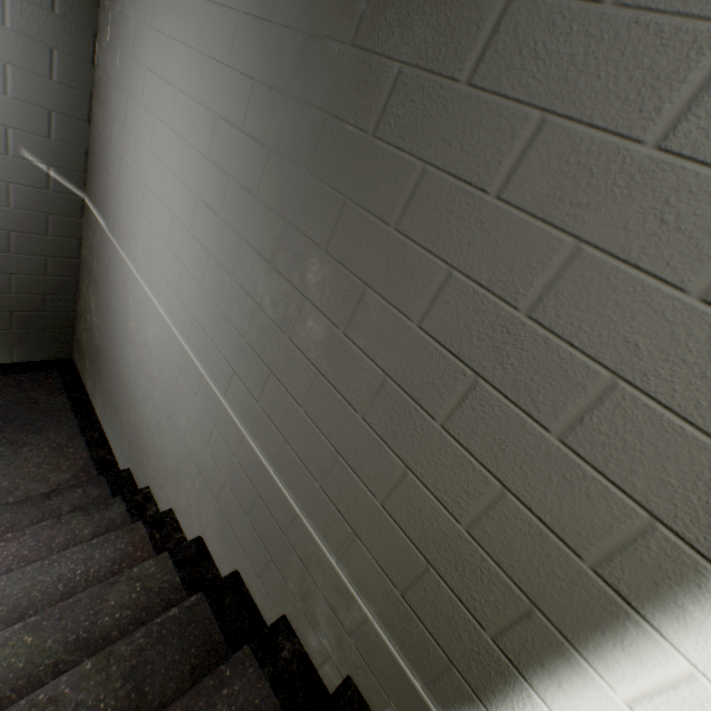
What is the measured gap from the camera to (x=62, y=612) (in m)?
1.41

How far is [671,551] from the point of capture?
625 mm

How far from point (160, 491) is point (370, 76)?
7.75 feet

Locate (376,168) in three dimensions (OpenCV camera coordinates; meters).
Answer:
(0.05, -0.50, 0.95)

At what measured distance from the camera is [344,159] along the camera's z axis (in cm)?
101

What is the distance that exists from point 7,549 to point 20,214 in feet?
6.94

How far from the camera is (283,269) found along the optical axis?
1.23m

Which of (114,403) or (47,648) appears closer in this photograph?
(47,648)

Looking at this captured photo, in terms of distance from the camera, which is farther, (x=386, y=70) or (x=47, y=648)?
(x=47, y=648)

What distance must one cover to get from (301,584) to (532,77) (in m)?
1.64

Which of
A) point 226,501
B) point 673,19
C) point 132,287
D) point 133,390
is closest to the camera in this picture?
point 673,19

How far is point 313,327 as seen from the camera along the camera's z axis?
3.81 ft

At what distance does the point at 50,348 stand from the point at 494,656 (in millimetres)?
3835

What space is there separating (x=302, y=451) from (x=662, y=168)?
1.16 metres

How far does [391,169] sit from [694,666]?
1.18 m

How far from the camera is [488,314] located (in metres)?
0.79

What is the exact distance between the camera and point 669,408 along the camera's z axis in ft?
2.00

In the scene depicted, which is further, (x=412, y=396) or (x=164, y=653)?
(x=164, y=653)

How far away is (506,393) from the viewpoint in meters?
0.78

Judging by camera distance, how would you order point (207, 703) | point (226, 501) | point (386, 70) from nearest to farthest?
point (386, 70)
point (207, 703)
point (226, 501)

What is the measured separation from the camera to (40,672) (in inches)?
49.8

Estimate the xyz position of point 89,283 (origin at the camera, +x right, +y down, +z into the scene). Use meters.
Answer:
(-2.05, -0.55, 2.74)

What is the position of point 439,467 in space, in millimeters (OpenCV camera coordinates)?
(215, 286, 910)
